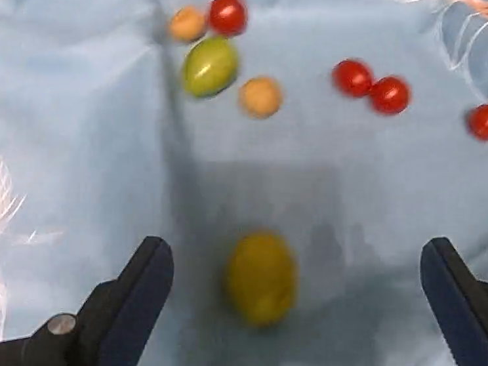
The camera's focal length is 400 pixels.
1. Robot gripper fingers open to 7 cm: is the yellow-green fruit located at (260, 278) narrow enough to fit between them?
Yes
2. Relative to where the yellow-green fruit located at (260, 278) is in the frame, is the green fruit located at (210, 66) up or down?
up
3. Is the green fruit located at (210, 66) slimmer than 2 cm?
No
